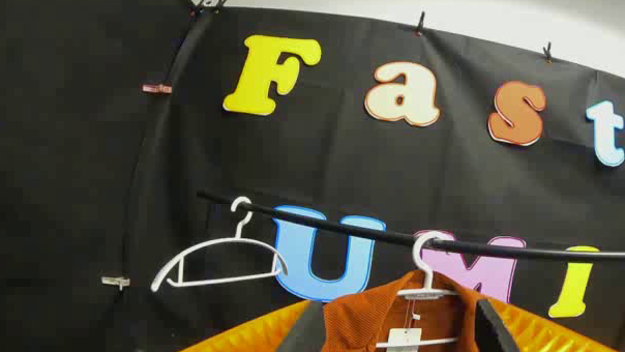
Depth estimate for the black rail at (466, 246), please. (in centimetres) Roughly 36.9 centimetres.
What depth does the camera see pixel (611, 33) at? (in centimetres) 114.3 centimetres or so.
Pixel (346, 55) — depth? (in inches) Somewhere near 41.4 inches.
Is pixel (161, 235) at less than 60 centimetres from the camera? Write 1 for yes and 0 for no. 0
